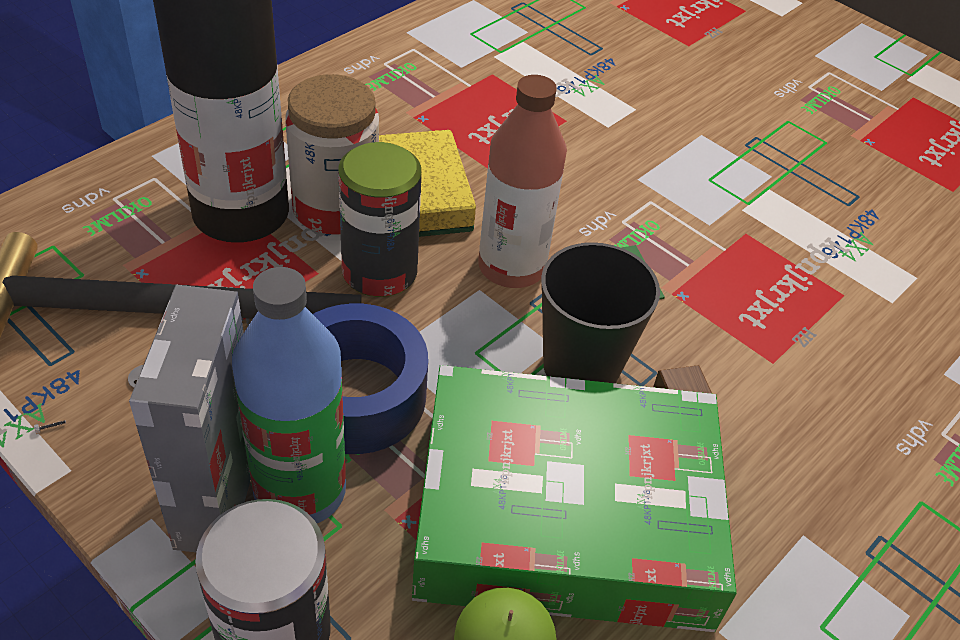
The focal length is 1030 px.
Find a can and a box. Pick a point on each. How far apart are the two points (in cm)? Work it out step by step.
Can: pixel (379, 218), depth: about 81.1 cm
Box: pixel (576, 499), depth: about 69.5 cm
Difference in the image plane: about 24.9 cm
Depth difference = 81.1 - 69.5 = 11.6 cm
Straight-line distance = sqrt(difference in the image plane^2 + depth difference^2) = sqrt(24.9^2 + 11.6^2) = 27.5 cm
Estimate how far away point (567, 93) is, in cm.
110.3
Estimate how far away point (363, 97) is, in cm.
86.5
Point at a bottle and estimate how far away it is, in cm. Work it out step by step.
Pixel: (522, 188)
Edges: (487, 175), (560, 187)
Apparent span = sqrt((560 - 487)^2 + (187 - 175)^2) = 74 px
True span: about 6.0 cm
Distance from the camera = focal length * true span / apparent span = 1030 * 6.0 / 74 = 83.5 cm
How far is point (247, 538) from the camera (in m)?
0.599
